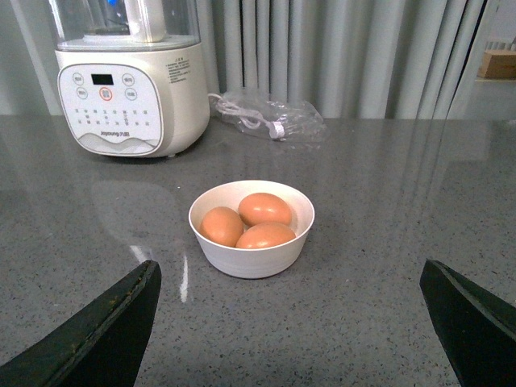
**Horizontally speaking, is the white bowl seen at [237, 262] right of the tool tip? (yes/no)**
no

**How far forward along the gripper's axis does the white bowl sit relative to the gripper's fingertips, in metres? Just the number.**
0.133

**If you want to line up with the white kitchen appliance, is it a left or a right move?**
left

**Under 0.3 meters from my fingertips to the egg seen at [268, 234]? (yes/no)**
yes

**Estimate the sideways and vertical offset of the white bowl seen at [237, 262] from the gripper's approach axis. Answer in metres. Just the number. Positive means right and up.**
[-0.027, -0.115]

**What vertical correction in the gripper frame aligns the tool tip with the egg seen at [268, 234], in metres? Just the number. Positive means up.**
-0.098

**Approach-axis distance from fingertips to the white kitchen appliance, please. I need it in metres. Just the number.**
0.375

